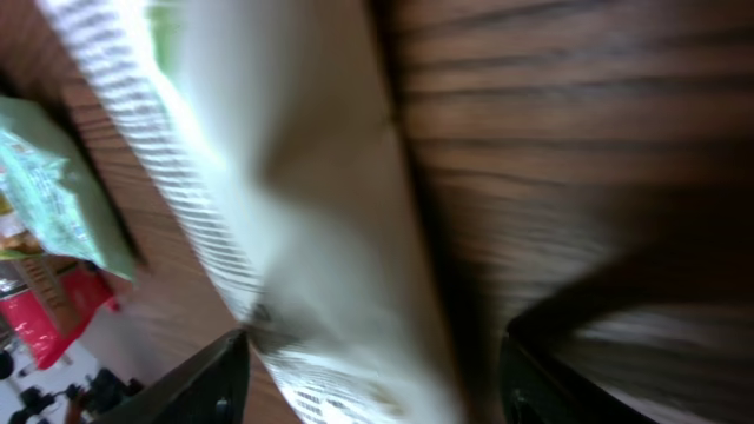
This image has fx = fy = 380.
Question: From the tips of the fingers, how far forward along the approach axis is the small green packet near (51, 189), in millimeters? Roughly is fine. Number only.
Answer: 124

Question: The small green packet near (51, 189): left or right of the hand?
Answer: left

